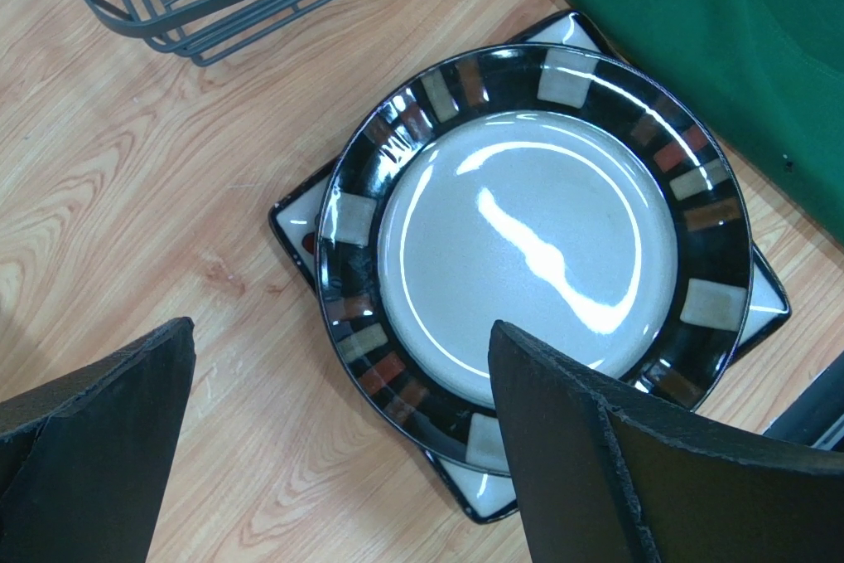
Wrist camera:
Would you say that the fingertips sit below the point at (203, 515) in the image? No.
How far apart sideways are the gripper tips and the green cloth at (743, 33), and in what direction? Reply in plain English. Maybe 212 mm to the right.
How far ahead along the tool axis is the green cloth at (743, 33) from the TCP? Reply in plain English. Roughly 198 mm.
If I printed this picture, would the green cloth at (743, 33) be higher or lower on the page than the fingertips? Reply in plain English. The green cloth at (743, 33) is higher in the picture.
